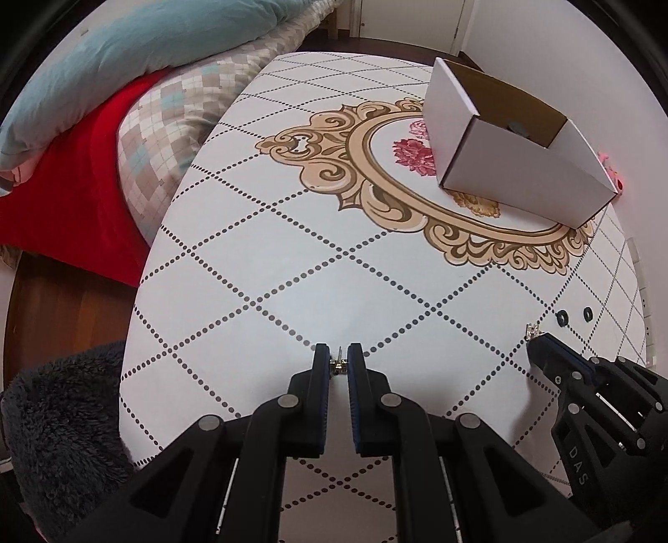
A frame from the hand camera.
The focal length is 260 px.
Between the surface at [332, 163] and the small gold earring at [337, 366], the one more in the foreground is the small gold earring at [337, 366].
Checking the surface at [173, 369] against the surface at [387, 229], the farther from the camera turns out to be the surface at [387, 229].
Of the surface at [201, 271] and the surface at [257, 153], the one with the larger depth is the surface at [257, 153].
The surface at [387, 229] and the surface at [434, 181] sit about 6.7 cm from each other.
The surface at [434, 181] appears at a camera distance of 18.0 cm.
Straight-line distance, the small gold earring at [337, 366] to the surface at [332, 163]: 14.6 cm.
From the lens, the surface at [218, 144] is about 19.0 cm away.
